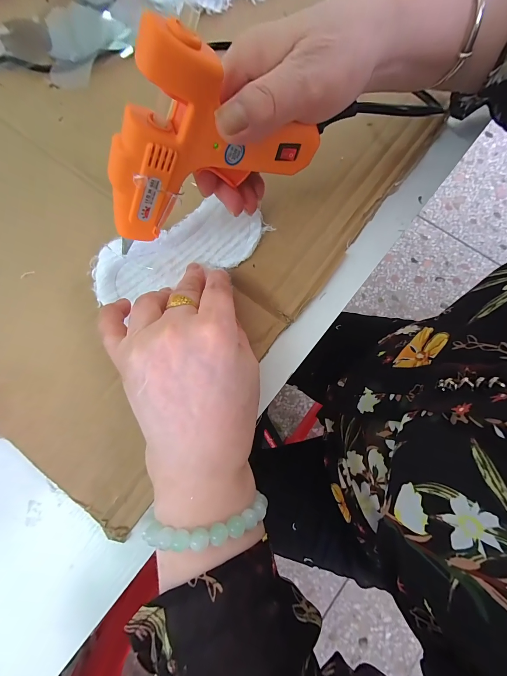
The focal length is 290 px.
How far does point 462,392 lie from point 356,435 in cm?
12.5

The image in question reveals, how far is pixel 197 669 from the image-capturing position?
0.132 meters

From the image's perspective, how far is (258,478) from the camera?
41.7cm

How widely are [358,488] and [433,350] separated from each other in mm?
148

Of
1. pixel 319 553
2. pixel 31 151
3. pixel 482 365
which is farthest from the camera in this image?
pixel 319 553

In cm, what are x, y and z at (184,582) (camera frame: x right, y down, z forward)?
(-3.4, 12.1, 14.2)

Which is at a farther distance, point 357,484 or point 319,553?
point 319,553

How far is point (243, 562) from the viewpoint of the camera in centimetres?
14.8

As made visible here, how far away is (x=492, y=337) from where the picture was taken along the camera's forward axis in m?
0.196

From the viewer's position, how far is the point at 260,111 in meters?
0.144

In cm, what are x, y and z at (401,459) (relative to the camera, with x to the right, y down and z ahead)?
(9.9, 8.1, 19.0)

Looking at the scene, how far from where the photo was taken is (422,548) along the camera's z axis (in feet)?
0.506

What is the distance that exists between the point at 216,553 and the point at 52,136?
1.194ft

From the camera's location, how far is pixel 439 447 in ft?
0.568

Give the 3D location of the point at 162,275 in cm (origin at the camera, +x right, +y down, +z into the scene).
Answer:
(-7.3, -5.0, 22.8)

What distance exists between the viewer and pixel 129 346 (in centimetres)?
15.7

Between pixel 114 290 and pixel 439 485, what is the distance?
24.8 cm

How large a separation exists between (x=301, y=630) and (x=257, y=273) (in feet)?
0.737

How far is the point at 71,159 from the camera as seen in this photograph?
26.1 cm

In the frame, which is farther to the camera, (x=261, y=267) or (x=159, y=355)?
(x=261, y=267)

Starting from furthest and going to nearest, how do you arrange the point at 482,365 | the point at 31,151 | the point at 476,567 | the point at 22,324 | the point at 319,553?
1. the point at 319,553
2. the point at 31,151
3. the point at 22,324
4. the point at 482,365
5. the point at 476,567

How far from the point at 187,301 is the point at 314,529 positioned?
1.220 feet
